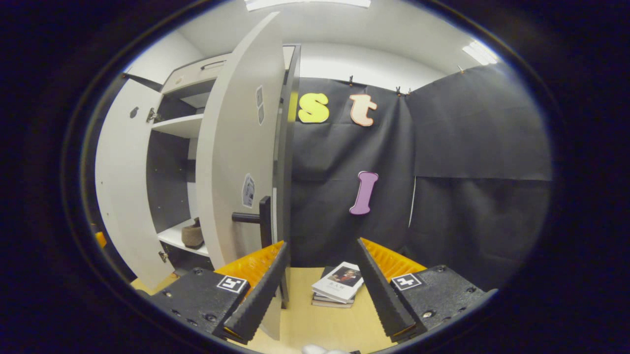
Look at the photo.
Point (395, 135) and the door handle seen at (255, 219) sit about 998 mm from each other.
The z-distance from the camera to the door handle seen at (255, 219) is 123 mm.
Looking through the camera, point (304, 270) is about 767 mm away.
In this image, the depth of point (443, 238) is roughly 576 mm.
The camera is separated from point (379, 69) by 879 mm.
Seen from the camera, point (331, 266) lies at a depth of 889 mm.
